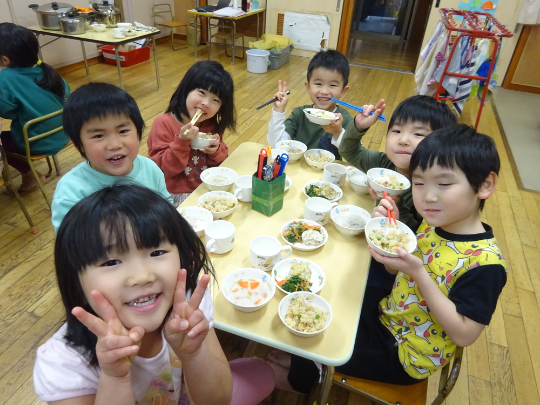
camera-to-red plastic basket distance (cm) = 352.7
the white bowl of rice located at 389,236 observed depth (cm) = 99.6
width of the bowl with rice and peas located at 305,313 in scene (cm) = 10.7
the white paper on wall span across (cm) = 43.4
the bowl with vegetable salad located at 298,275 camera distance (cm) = 94.2
